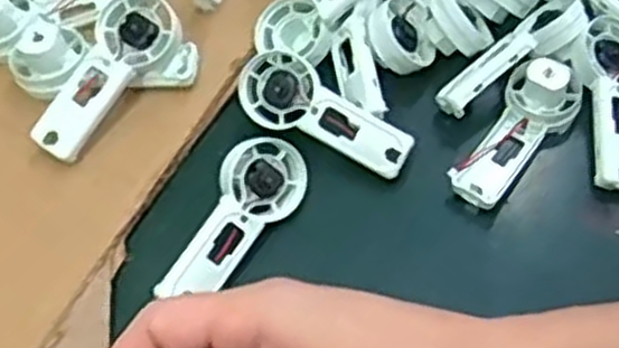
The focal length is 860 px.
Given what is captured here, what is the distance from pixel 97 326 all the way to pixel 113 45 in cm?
14.3

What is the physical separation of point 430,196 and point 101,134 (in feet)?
0.560

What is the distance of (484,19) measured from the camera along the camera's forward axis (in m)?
0.471

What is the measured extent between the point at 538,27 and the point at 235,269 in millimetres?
205

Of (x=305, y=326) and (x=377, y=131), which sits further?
(x=377, y=131)

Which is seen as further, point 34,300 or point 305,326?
point 34,300

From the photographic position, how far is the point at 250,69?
45.9cm

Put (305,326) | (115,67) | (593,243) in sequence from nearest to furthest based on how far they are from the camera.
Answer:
(305,326) → (593,243) → (115,67)

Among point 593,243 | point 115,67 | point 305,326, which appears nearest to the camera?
point 305,326

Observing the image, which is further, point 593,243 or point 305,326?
point 593,243

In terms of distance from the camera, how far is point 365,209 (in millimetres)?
443

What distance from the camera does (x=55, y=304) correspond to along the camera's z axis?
0.424m

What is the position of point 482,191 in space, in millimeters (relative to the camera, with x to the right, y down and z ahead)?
(86, 9, 420)

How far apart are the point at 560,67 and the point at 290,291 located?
0.211 metres

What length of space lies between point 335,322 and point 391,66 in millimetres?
207

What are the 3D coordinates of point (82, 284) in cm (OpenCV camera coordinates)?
(-10.6, 5.3, 42.7)

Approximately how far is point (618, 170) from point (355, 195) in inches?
5.27

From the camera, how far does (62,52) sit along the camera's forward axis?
1.554ft

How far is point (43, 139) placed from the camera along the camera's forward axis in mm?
451

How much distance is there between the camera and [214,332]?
0.294 m

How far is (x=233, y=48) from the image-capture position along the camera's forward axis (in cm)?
48.0

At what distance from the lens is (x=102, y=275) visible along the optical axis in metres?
0.430

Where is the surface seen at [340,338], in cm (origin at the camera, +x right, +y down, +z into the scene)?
(1.0, 5.3, 27.7)
